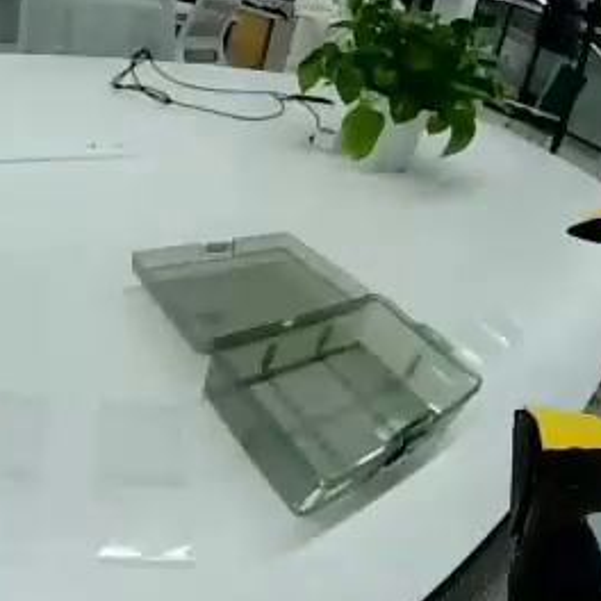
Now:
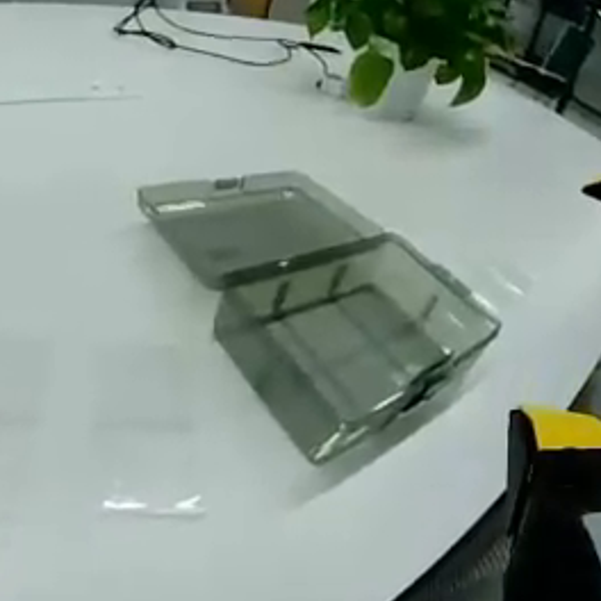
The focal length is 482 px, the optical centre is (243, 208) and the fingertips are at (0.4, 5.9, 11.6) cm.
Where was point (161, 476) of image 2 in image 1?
[153, 526]
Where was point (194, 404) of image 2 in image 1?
[184, 459]
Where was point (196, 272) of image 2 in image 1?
[187, 335]
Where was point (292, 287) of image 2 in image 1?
[279, 349]
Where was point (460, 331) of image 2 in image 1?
[444, 385]
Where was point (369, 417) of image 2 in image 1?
[353, 472]
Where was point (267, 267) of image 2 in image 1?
[255, 330]
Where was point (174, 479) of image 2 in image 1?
[165, 529]
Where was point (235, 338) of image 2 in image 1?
[224, 398]
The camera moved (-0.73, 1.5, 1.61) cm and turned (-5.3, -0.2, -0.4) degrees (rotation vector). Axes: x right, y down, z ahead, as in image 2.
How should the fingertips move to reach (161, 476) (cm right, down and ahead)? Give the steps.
Match in image 1: (153, 526)
Lens distortion: too large to triangulate
Depth ≈ 20.2 cm
Right of the camera ≈ -3.9 cm
Down from the camera ≈ 12.8 cm
Offset = (right, down, depth) − fingertips = (-3.9, 12.8, 20.2) − (0.4, 5.9, 11.6) = (-4.3, 6.9, 8.6) cm
Would closing now pinch that exact spot? no
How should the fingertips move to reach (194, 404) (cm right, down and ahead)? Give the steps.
Match in image 1: (184, 459)
Lens distortion: too large to triangulate
Depth ≈ 24.5 cm
Right of the camera ≈ -2.7 cm
Down from the camera ≈ 10.6 cm
Offset = (right, down, depth) − fingertips = (-2.7, 10.6, 24.5) − (0.4, 5.9, 11.6) = (-3.1, 4.7, 12.9) cm
Would closing now pinch that exact spot? no
